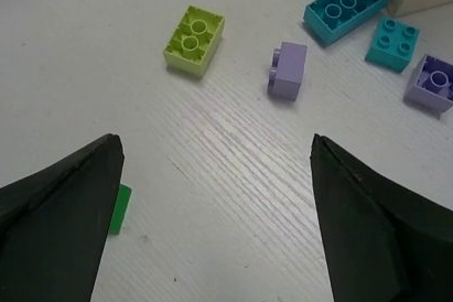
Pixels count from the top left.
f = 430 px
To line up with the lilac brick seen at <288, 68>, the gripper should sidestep right.
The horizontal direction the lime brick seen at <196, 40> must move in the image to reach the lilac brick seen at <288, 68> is right.
